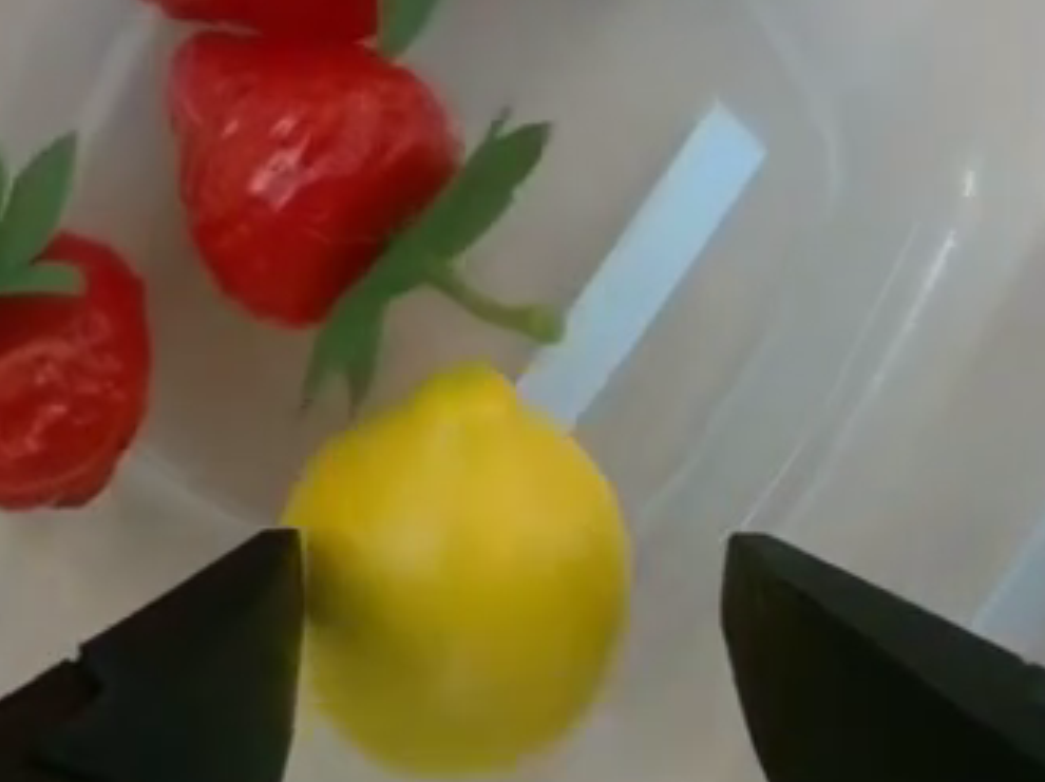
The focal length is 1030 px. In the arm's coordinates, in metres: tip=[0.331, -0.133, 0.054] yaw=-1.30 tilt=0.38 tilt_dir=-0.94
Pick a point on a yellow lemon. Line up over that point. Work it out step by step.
Yellow lemon: at (457, 571)
Going straight down, the gripper lands at: (518, 575)
Offset right in the image ≈ -0.008 m
Offset up in the image ≈ 0.001 m
Image right, in the arm's axes = (cos(yaw), sin(yaw)) = (cos(-1.30), sin(-1.30)) = (0.267, -0.964)
Image up, in the arm's axes = (-sin(yaw), cos(yaw)) = (0.964, 0.267)
Move = offset right × image right + offset up × image up = -0.008 × (0.267, -0.964) + 0.001 × (0.964, 0.267) = (-0.001, 0.008) m
Goal = tip + move = (0.331, -0.133) + (-0.001, 0.008) = (0.330, -0.125) m
Distance to move = √((-0.001)² + 0.008²) = 0.008 m
Lined up already (within 0.02 m)? 0.008 < 0.02, so yes
